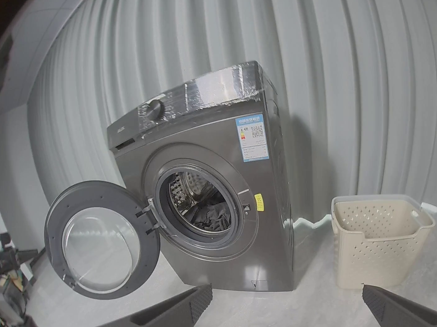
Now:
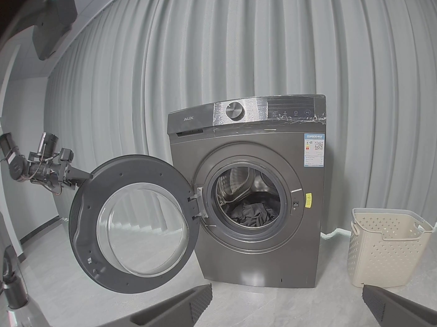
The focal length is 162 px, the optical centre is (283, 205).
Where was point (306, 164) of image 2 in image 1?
[246, 158]
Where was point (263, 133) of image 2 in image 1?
[190, 129]
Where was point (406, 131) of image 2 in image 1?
[399, 97]
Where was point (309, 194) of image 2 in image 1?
[258, 195]
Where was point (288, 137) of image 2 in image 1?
[218, 127]
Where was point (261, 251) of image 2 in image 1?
[225, 258]
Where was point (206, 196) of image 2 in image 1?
[157, 207]
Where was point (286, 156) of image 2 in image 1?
[220, 152]
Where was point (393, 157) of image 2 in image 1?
[385, 129]
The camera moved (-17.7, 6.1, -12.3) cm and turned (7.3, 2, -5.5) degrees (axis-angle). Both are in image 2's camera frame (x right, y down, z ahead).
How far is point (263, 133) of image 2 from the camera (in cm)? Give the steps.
Match in image 1: (190, 129)
Lens distortion: too large to triangulate
Depth ~ 50.5 cm
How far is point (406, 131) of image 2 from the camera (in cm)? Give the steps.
Match in image 1: (399, 97)
Lens distortion: too large to triangulate
Depth ~ 92.7 cm
